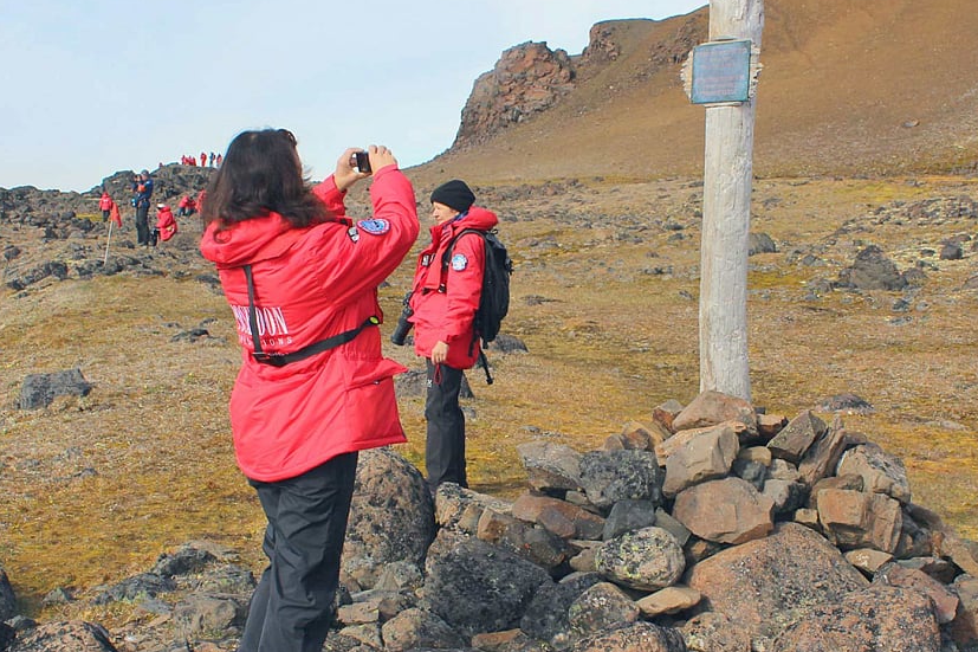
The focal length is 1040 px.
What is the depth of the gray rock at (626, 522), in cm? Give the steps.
Opposite edges: (603, 527), (655, 510)
Actual span ≈ 33.0 cm
Apparent span = √((655 − 603)² + (527 − 510)²) = 55 px
Depth = focal length × actual span / apparent span = 1040 × 33.0 / 55 = 624.0 cm
